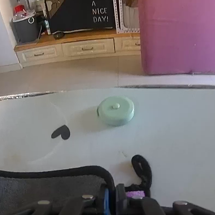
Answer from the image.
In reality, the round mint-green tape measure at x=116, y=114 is 5.2 cm wide.
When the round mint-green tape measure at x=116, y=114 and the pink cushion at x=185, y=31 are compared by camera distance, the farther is the pink cushion.
